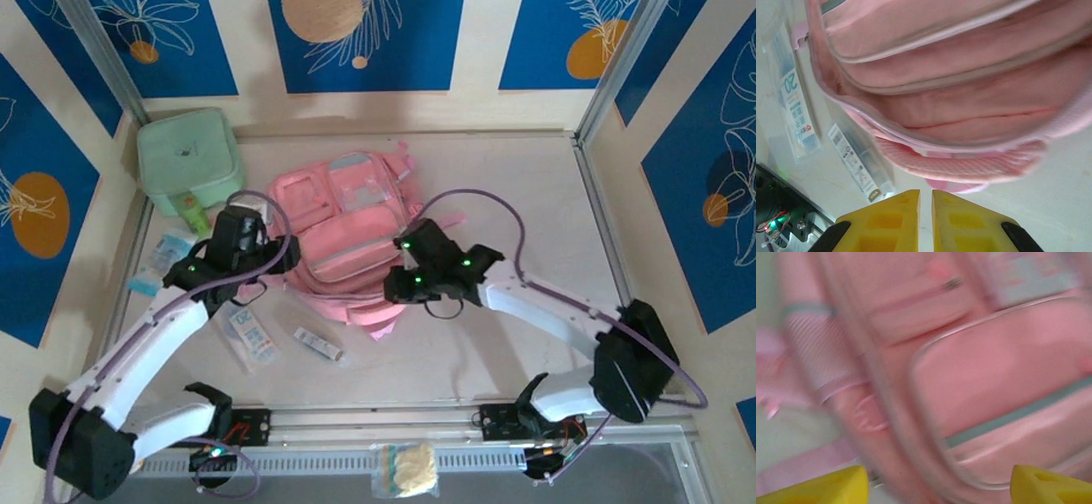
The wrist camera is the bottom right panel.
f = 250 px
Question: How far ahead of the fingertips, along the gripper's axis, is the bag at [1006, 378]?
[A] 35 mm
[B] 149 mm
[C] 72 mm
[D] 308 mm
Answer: B

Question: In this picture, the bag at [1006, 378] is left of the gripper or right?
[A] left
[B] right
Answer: B

